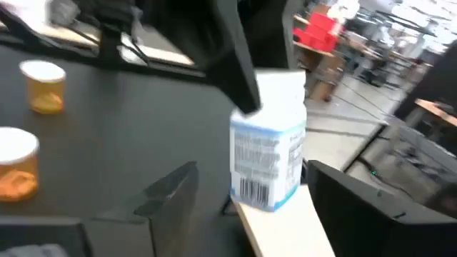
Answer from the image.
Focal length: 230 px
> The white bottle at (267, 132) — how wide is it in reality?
Around 4.4 centimeters across.
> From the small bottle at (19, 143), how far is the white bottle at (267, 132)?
They're about 25.1 centimeters apart.
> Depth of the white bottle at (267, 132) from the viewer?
12.4 centimeters or so.
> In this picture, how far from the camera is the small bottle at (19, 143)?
It's roughly 22.7 centimeters from the lens.
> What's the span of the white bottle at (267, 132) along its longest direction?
I'd guess 8.4 centimeters.
